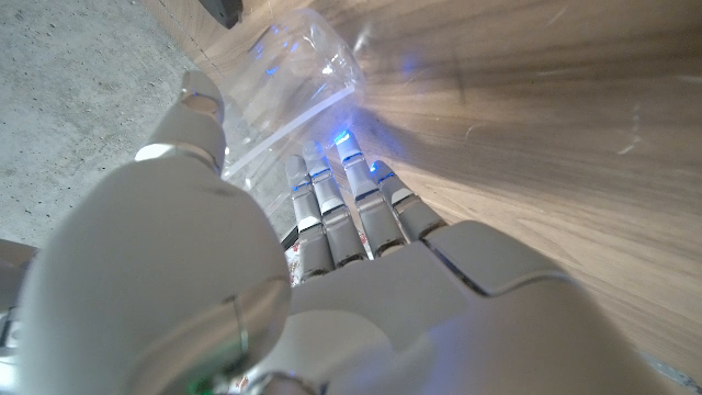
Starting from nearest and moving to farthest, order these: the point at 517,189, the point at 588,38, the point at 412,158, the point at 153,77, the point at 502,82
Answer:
the point at 588,38
the point at 502,82
the point at 517,189
the point at 412,158
the point at 153,77

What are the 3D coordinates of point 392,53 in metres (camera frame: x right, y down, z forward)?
(0.024, -0.071, 0.126)

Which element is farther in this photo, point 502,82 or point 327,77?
point 327,77

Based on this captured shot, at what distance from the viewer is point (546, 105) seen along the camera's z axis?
0.090 meters

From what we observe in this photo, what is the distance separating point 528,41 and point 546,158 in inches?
1.91

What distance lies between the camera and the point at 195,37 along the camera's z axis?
0.410 m

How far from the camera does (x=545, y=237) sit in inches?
5.66

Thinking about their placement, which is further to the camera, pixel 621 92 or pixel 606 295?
pixel 606 295

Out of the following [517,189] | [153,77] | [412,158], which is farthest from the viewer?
[153,77]

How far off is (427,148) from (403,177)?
6.1 centimetres

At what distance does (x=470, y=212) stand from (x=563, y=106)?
0.347 feet

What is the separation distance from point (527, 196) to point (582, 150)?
1.64 inches

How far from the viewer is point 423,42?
0.355ft

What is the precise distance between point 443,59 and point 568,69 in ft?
0.146

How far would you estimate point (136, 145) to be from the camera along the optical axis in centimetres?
64.9

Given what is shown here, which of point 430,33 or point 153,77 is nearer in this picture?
point 430,33

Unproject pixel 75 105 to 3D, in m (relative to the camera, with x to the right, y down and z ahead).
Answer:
(-0.617, -0.204, 0.561)

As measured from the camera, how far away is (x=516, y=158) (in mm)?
117

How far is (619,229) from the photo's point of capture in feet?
0.347

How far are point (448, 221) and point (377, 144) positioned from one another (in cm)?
9.1

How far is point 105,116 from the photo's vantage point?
1.957ft

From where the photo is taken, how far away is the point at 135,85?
607 millimetres

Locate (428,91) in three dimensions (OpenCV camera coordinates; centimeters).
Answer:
(4.3, -5.3, 12.7)
